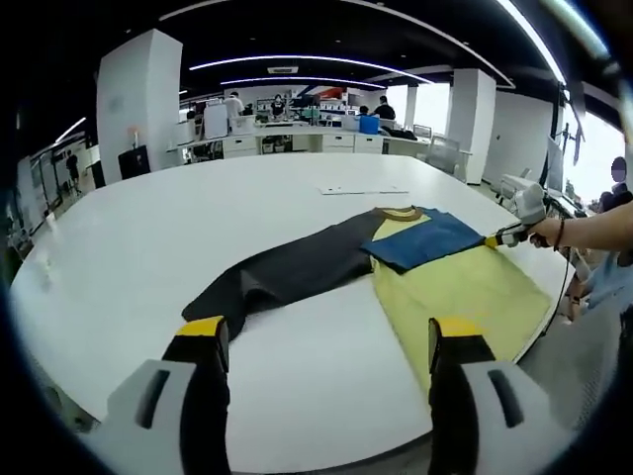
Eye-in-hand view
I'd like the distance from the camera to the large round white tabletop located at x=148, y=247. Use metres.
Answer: 0.332 metres
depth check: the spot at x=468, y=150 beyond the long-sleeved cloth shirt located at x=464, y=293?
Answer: yes
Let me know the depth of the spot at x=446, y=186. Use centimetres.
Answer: 76.3 centimetres
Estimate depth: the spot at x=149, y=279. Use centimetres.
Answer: 26.4 centimetres
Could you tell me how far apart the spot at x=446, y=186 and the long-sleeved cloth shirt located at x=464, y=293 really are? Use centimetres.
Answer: 63.3 centimetres
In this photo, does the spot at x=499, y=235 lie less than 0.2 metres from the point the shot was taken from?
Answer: no
